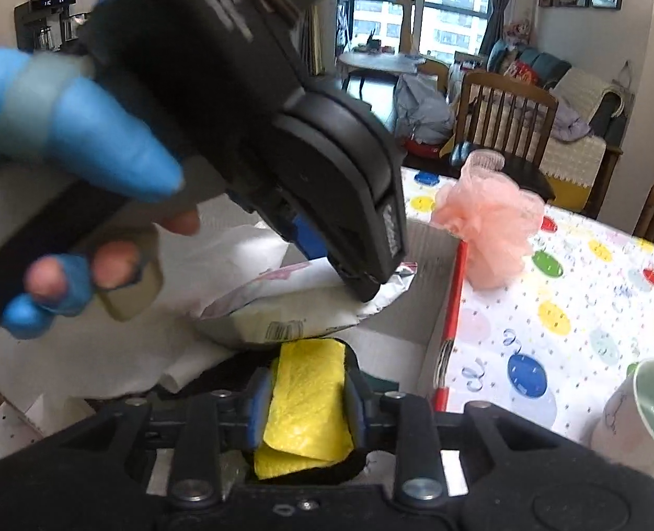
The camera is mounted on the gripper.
range to the spot at pixel [497, 42]: 137.1 inches.
closer to camera (the spot at pixel [32, 284] vs the folded yellow sponge cloth at [310, 395]): The spot at pixel [32, 284].
the pouf at [490, 212] z-depth: 13.1 inches.
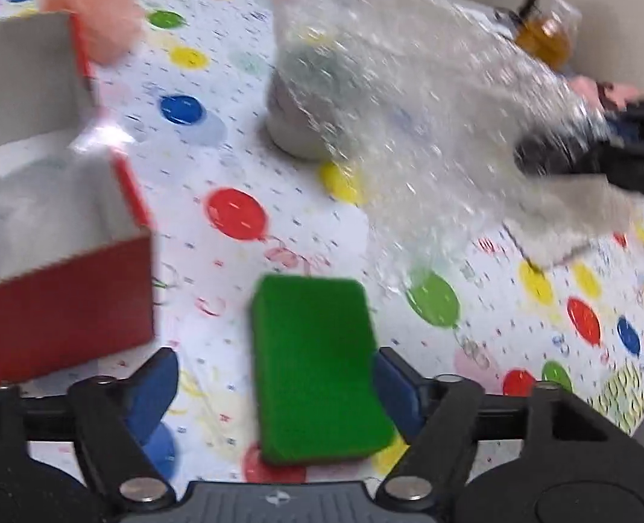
range to the green sponge at [318, 372]: 9.5 inches.
closer to camera (the spot at pixel [26, 208] vs the spot at pixel [401, 100]): The spot at pixel [401, 100].
the bubble wrap at [408, 88] z-depth: 6.8 inches.
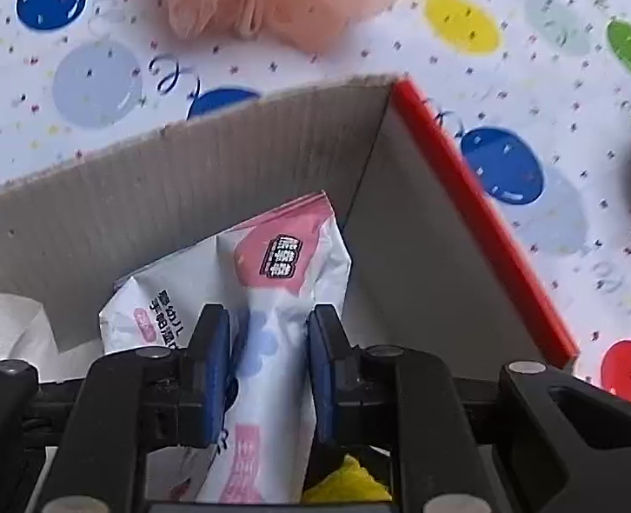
range to the cardboard box at [66, 187]: 6.0 inches.
closer to camera (the pink-and-white soft pack at [275, 282] vs the spot at pixel [140, 391]): The spot at pixel [140, 391].
the spot at pixel [528, 297] z-depth: 6.1 inches.
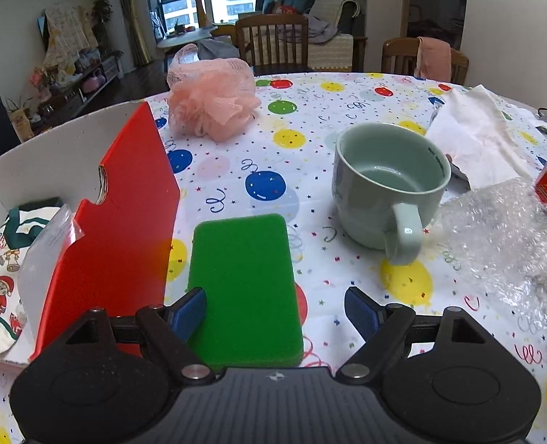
range to the tabletop at [279, 166]: 11.1 inches.
closer to camera (the green sponge at [244, 286] vs the spot at pixel [111, 120]): The green sponge at [244, 286].
the spot at pixel [54, 125] z-depth: 71.8 inches.
